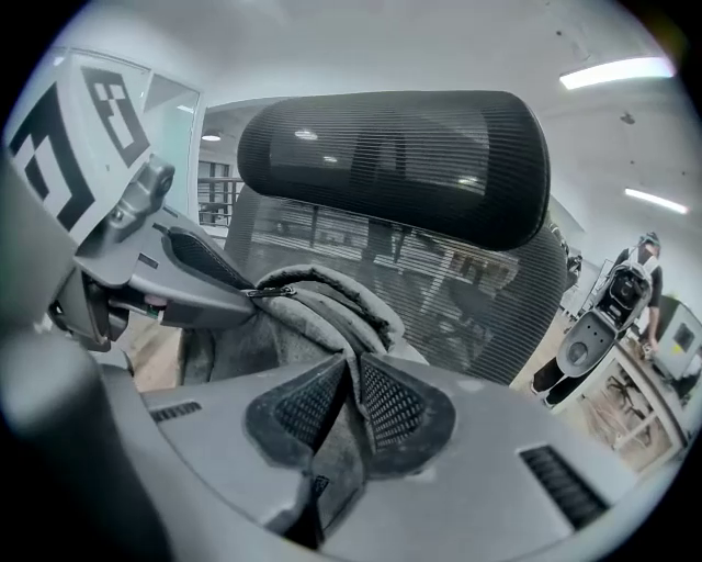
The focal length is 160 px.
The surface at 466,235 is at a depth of 14cm.
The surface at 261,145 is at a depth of 17cm.
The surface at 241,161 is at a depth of 18cm.
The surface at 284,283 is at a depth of 16cm.
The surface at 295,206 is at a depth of 24cm.
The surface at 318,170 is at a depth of 18cm.
